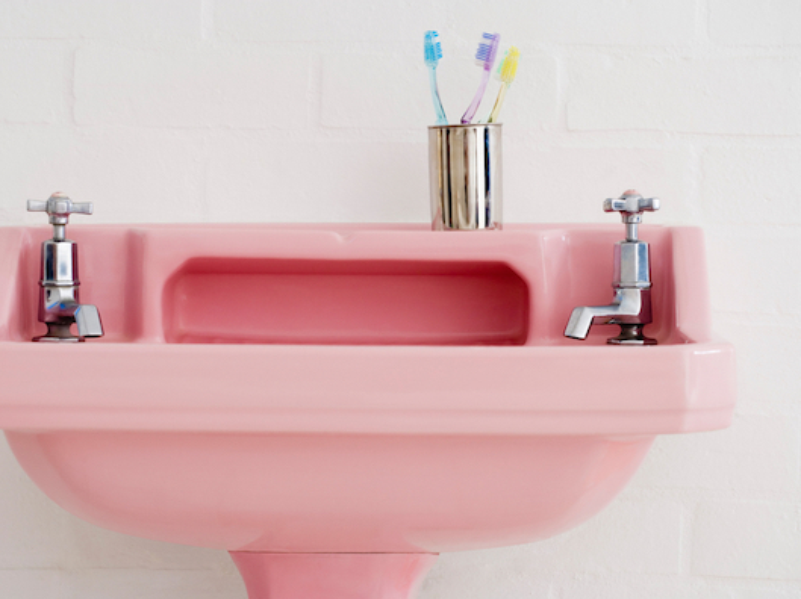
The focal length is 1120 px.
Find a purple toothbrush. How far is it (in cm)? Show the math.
Location: (486, 64)
Endpoints: (467, 123), (492, 34)
Size in pixels = √((492 - 467)² + (123 - 34)²) = 92 px
True size ≈ 8.9 cm
Distance = focal length × true size / size in pixels = 1120 × 8.9 / 92 = 108.3 cm
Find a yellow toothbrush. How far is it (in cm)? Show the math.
Location: (504, 79)
Endpoints: (491, 121), (515, 46)
Size in pixels = √((515 - 491)² + (121 - 46)²) = 79 px
True size ≈ 7.5 cm
Distance = focal length × true size / size in pixels = 1120 × 7.5 / 79 = 106.3 cm
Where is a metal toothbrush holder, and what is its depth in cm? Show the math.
Location: (465, 176)
Endpoints: (465, 126), (465, 229)
Size in pixels = 229 - 126 = 103 px
True size ≈ 9.7 cm
Distance = focal length × true size / size in pixels = 1120 × 9.7 / 103 = 105.5 cm
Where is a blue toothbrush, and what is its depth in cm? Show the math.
Location: (432, 82)
Endpoints: (430, 29), (439, 124)
Size in pixels = √((439 - 430)² + (124 - 29)²) = 95 px
True size ≈ 9.2 cm
Distance = focal length × true size / size in pixels = 1120 × 9.2 / 95 = 108.5 cm
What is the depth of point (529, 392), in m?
0.815
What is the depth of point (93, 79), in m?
1.163
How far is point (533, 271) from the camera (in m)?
1.021
